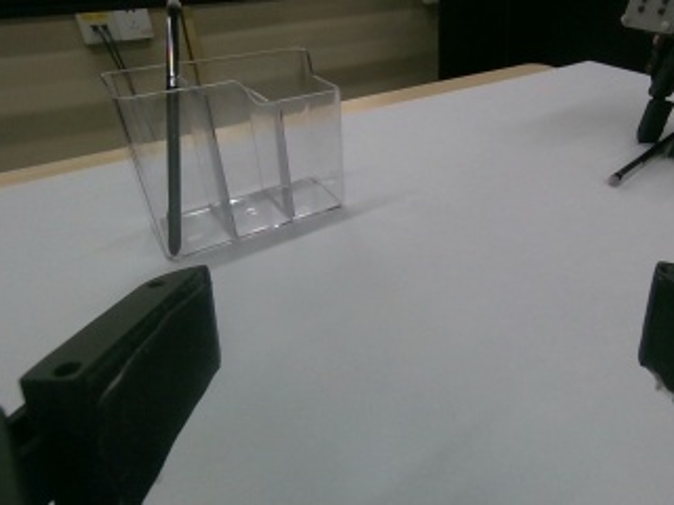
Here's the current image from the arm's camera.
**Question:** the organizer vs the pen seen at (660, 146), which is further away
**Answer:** The pen

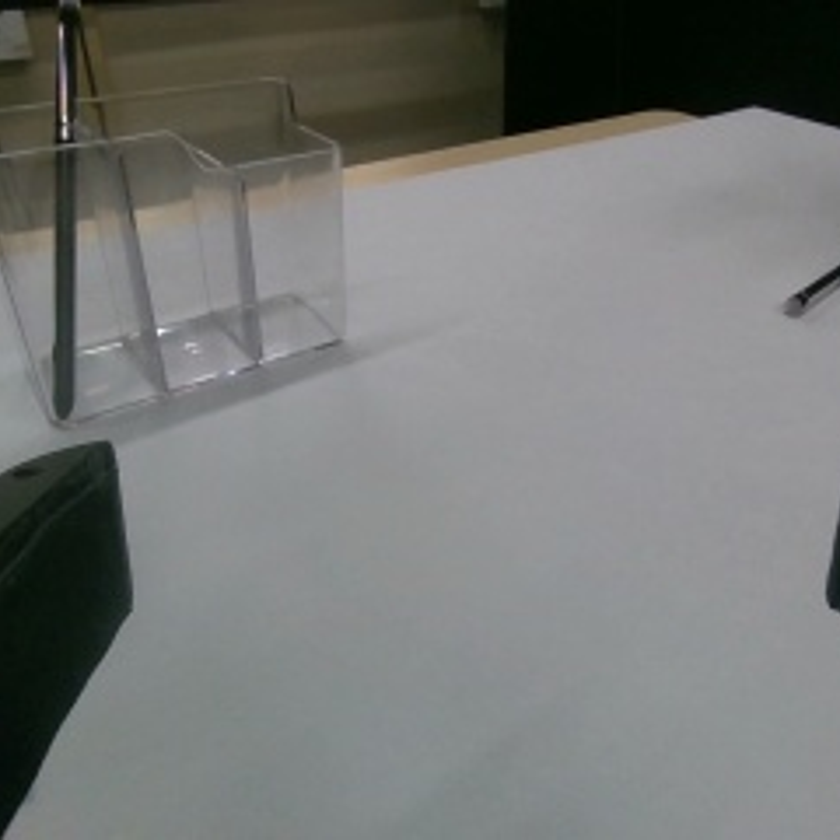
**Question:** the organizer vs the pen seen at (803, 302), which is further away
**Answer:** The pen

